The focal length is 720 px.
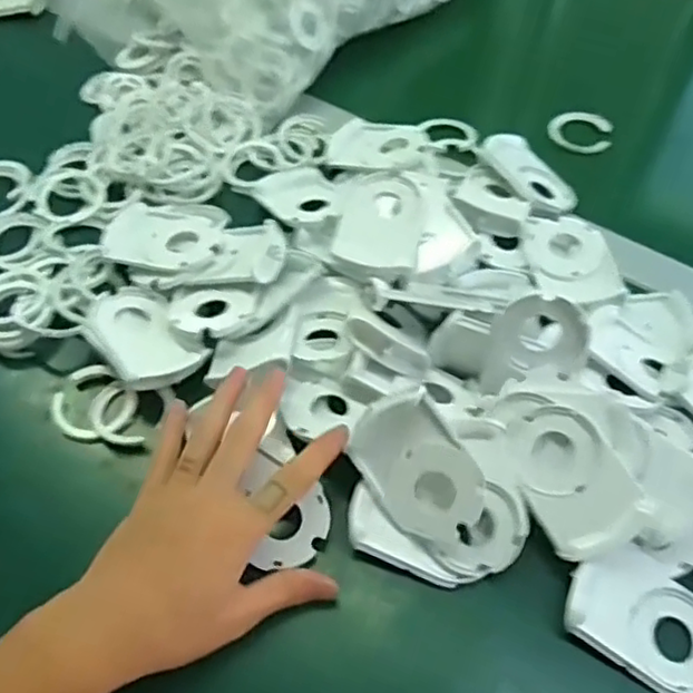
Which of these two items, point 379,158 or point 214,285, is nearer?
point 214,285

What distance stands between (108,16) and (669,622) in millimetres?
706

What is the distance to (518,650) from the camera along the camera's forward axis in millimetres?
390

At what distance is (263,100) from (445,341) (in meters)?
0.33

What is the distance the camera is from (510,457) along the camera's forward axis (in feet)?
1.37

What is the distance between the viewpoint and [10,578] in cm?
43.9

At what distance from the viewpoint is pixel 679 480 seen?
16.51 inches

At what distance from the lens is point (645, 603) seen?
1.289 ft

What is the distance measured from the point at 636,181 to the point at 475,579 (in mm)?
2145

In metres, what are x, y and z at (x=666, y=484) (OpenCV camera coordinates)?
(0.186, 0.080, 0.419)

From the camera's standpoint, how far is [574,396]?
1.377 ft

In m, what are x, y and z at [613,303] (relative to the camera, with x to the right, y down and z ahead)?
(0.187, -0.030, 0.505)

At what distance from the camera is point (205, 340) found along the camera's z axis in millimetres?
477

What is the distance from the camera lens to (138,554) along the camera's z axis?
0.36 meters

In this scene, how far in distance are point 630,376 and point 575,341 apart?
67 mm

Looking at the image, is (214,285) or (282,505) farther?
(214,285)

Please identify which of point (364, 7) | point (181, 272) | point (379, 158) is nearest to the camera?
point (181, 272)

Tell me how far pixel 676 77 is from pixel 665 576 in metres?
1.94

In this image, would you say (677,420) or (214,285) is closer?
(677,420)

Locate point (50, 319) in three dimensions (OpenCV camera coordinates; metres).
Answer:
(-0.202, -0.019, 0.493)

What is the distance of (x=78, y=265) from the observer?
0.52 metres

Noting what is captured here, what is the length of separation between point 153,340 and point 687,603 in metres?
0.36

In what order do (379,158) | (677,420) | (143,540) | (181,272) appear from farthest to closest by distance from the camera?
1. (379,158)
2. (181,272)
3. (677,420)
4. (143,540)
